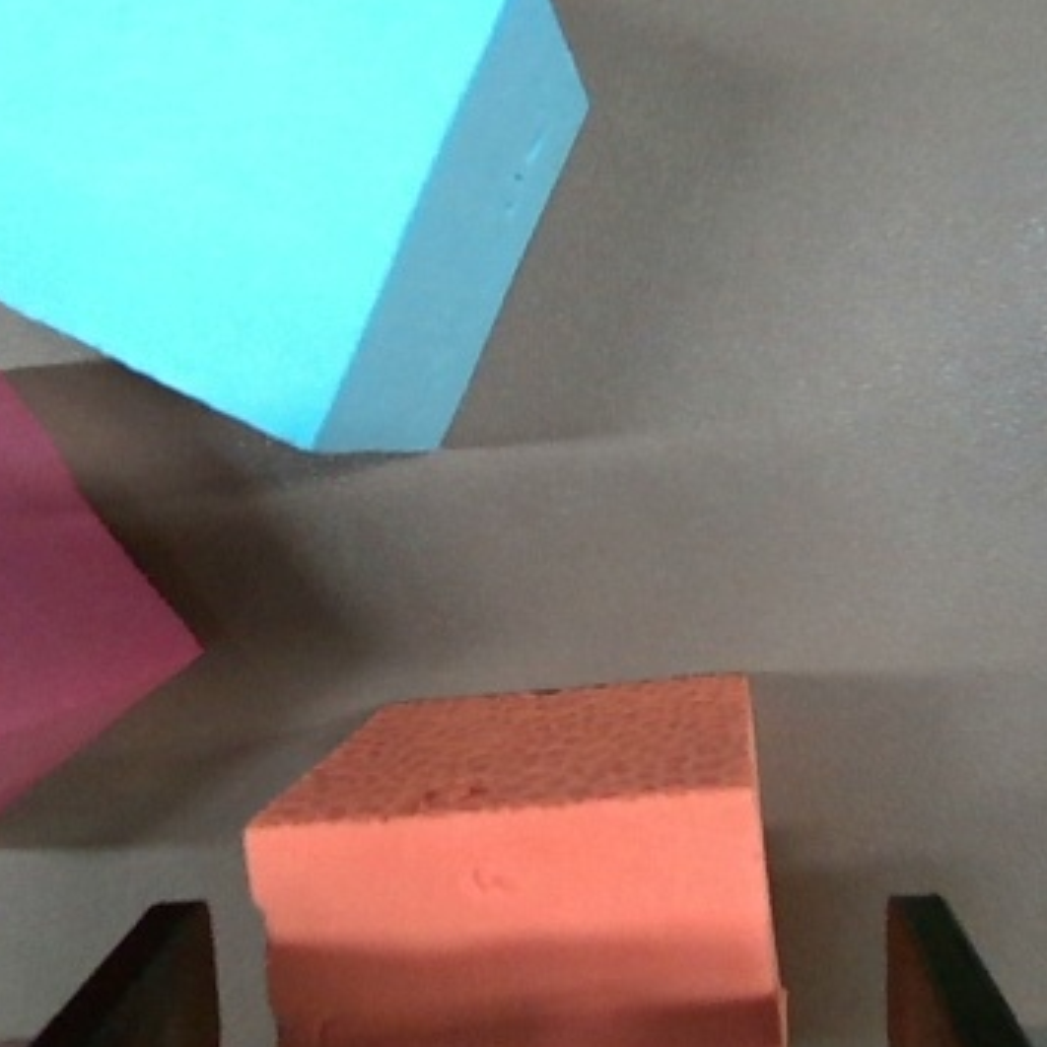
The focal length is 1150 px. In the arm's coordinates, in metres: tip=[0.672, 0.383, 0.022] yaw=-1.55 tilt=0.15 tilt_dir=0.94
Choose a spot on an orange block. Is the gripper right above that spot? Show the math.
Orange block: pixel (519, 942)
Spot straight below the gripper: (552, 915)
Error right in the image ≈ 0.003 m
Error up in the image ≈ 0.012 m, after correcting for the viewing angle (in raw pixels, the point is below the landing spot)
Image right, in the arm's axes = (cos(yaw), sin(yaw)) = (cos(-1.55), sin(-1.55)) = (0.021, -1.000)
Image up, in the arm's axes = (-sin(yaw), cos(yaw)) = (1.000, 0.021)
Move = error right · image right + error up · image up = 0.003 · (0.021, -1.000) + 0.012 · (1.000, 0.021) = (0.012, -0.003) m
New position = tip + move = (0.672, 0.383) + (0.012, -0.003) = (0.684, 0.380) m
Length of the move = √(0.012² + (-0.003)²) = 0.012 m
Lined up (within 0.02 m)? 0.012 < 0.02, so yes
